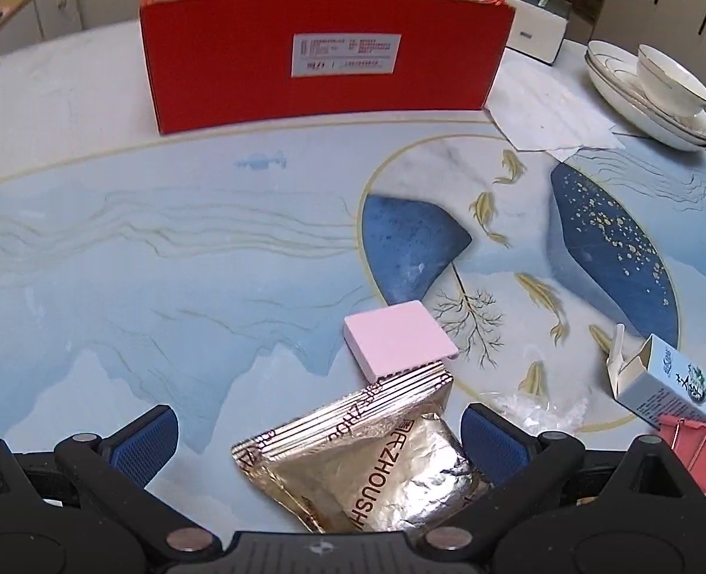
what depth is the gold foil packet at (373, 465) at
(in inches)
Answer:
5.9 inches
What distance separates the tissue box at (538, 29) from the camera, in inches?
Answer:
18.1 inches
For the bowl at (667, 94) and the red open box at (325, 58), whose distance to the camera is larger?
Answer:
the bowl
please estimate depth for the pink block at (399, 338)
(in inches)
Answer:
8.3 inches
